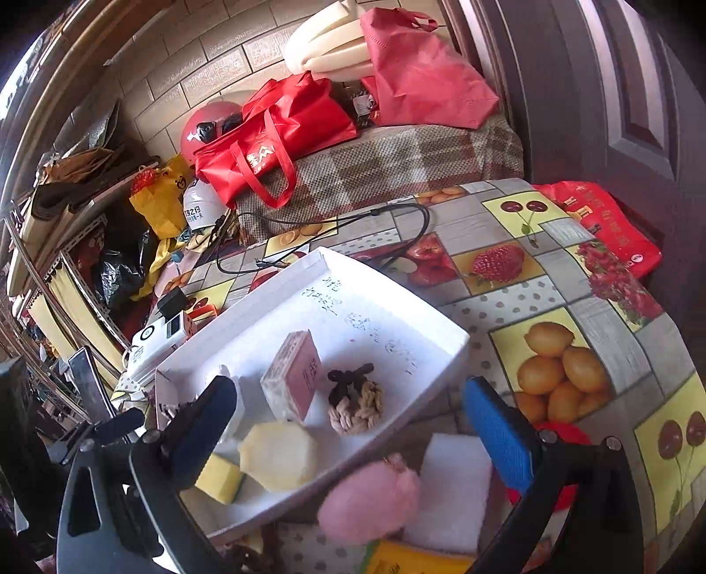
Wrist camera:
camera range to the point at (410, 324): 27.7 cm
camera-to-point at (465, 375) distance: 22.5 cm
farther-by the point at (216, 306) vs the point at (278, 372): 25.3 cm
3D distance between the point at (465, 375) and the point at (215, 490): 24.8 cm
